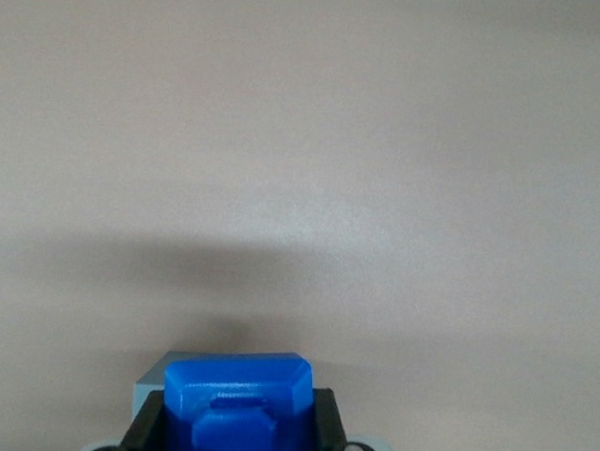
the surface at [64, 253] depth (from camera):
0.305 meters
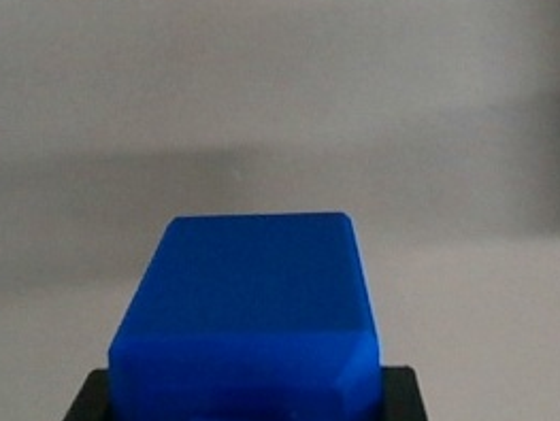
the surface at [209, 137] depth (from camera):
0.275 meters
